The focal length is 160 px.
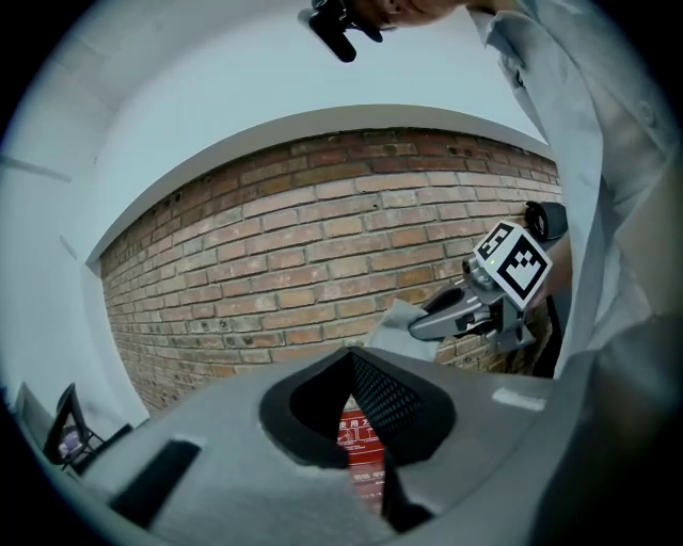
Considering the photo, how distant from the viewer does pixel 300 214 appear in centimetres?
44.9

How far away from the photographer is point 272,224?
45.0cm

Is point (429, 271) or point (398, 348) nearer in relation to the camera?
point (398, 348)

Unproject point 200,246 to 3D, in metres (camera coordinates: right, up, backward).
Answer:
(-0.509, 0.084, -0.453)

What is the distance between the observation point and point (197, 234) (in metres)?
0.451

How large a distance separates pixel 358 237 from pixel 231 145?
1.514 feet

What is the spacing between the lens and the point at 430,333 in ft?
0.650

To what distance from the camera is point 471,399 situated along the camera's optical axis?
0.139 feet

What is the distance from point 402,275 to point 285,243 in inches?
13.99

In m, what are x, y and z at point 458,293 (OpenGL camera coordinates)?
(0.168, -0.034, -0.207)

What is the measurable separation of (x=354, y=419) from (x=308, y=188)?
29.46 inches

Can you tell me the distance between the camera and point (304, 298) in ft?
1.497

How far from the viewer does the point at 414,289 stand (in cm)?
45.5

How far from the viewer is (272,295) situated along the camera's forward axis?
0.456m

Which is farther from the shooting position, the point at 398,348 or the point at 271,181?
the point at 271,181

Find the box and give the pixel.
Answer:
[361, 453]

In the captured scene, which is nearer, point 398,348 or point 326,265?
point 398,348

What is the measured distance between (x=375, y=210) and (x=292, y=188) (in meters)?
0.258

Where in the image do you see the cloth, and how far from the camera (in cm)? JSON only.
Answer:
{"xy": [393, 323], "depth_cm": 22.4}
